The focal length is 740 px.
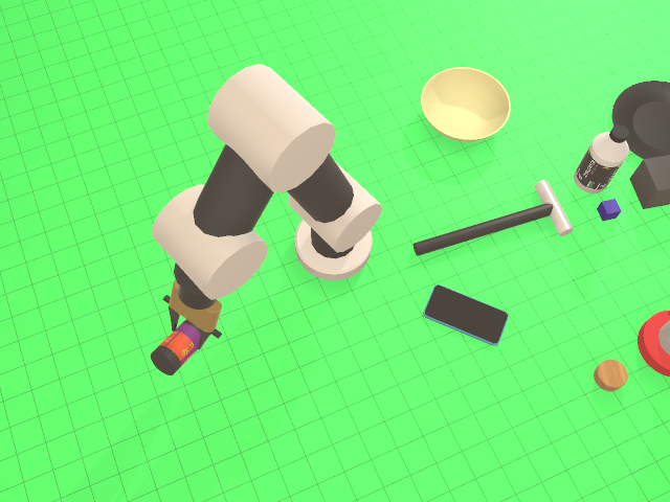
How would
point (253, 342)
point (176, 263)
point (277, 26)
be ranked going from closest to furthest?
point (176, 263) → point (253, 342) → point (277, 26)

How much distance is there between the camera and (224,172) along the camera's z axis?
907mm

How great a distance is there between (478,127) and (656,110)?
373 millimetres

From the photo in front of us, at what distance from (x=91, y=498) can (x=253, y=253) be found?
0.51m

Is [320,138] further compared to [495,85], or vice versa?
[495,85]

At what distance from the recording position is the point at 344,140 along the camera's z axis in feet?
4.83

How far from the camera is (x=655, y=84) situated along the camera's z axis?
1.53 m

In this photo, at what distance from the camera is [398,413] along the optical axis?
48.59 inches

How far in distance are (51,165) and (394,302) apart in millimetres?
711

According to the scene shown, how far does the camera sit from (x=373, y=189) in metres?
1.42

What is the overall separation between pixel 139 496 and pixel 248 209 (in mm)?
539

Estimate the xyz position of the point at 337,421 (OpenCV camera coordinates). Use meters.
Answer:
(0.004, 0.284, 1.226)

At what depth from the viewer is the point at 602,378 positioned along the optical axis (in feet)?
4.08

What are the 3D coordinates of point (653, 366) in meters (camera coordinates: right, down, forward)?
(0.545, 0.198, 1.266)

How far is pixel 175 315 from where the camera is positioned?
1.14 meters

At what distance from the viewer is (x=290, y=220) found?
4.561ft

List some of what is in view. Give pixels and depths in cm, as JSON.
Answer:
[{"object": "bottle", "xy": [177, 348], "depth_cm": 114.1}, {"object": "bowl", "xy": [465, 104], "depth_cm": 151.2}, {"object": "hammer", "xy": [504, 223], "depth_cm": 136.9}, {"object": "phone", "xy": [466, 315], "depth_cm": 130.5}]

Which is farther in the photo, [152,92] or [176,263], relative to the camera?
[152,92]
